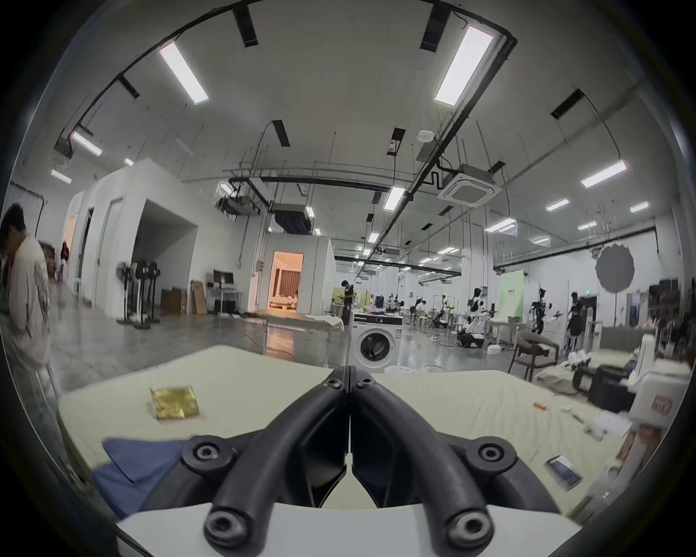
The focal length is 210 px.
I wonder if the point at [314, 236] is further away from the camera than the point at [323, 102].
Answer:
Yes
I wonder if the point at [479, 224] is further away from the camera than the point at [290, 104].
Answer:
Yes
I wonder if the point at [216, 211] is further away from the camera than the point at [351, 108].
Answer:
Yes
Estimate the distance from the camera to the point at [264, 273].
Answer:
23.1ft
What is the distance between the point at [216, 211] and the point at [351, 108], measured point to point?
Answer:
15.4ft
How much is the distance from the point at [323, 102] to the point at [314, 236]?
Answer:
15.1ft
